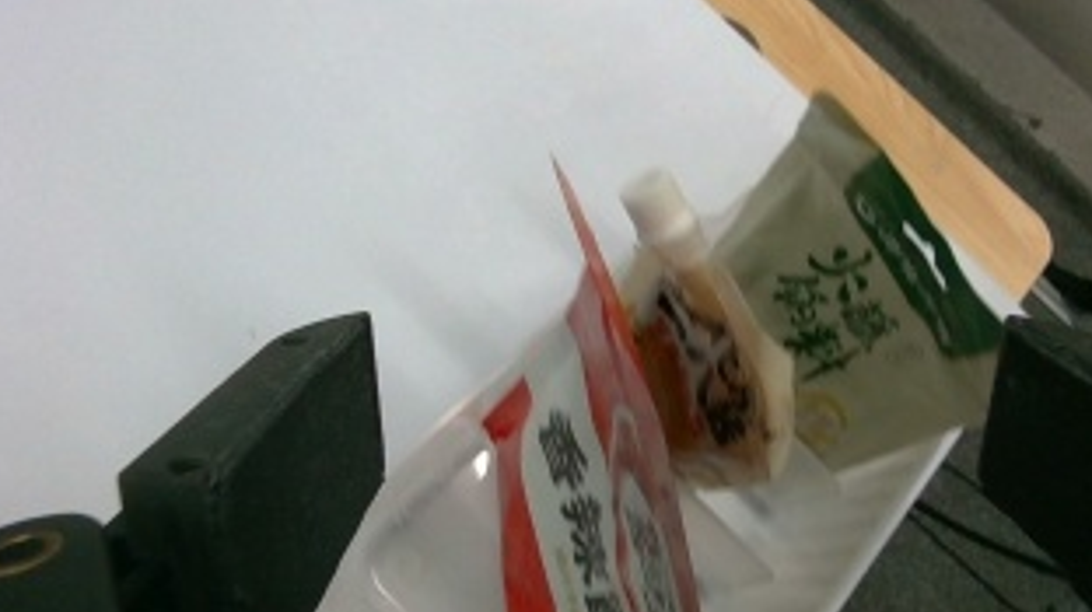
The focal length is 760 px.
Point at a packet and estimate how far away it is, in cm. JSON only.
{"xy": [834, 257], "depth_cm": 29.6}
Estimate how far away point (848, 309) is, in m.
0.299
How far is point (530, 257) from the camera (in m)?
0.381
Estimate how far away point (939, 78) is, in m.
1.386
